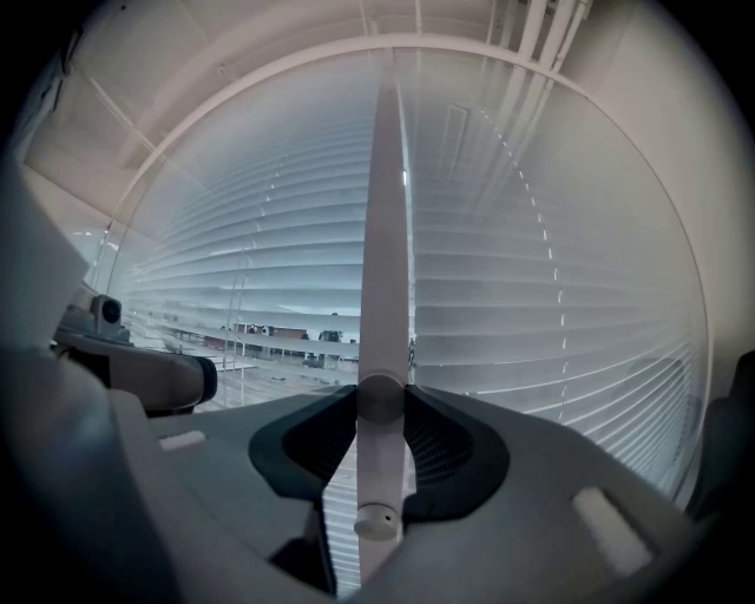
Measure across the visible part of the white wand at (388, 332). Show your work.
True span ≈ 3.0 cm
Edges: (360, 332), (408, 333)
Span in pixels = sqrt((408 - 360)^2 + (333 - 332)^2) = 48 px
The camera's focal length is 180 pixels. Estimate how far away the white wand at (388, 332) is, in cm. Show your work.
Distance from the camera = focal length * true span / span in pixels = 180 * 3.0 / 48 = 11.2 cm
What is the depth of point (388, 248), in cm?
12.0
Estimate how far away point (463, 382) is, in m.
0.129
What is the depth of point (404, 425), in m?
0.096
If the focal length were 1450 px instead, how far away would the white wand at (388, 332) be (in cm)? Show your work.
Distance from the camera = focal length * true span / span in pixels = 1450 * 3.0 / 48 = 90.6 cm
